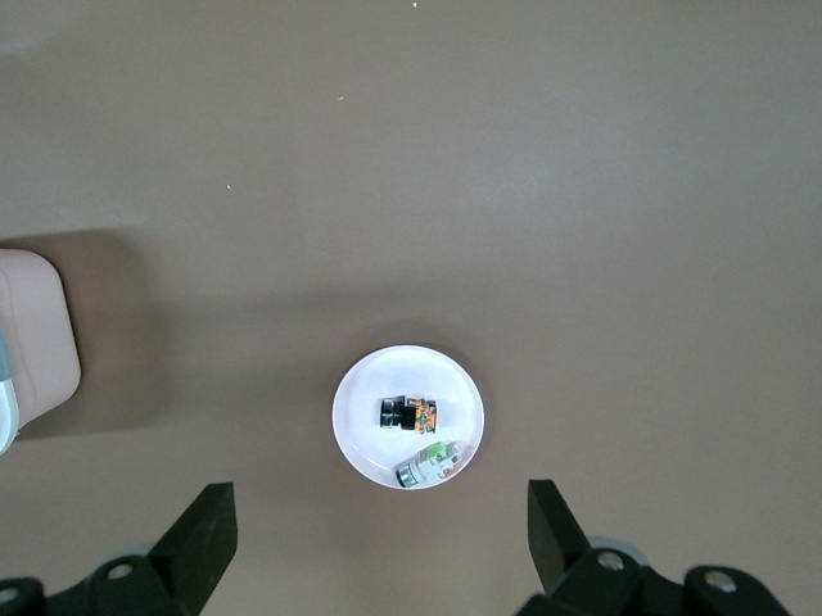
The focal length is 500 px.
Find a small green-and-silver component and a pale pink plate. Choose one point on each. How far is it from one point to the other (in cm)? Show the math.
Small green-and-silver component: pixel (428, 465), depth: about 59.2 cm
Pale pink plate: pixel (370, 443), depth: about 62.2 cm
Gap across the image: about 7.4 cm
Depth gap = 62.2 - 59.2 = 3.0 cm
Total distance = sqrt(gap across the image^2 + depth gap^2) = sqrt(7.4^2 + 3.0^2) = 8.0 cm
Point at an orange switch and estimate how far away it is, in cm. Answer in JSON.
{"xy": [411, 413], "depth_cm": 58.9}
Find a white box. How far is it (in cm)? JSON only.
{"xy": [32, 334], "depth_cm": 54.3}
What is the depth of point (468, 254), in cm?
58.4
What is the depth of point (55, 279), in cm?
59.9
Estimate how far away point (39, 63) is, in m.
0.573
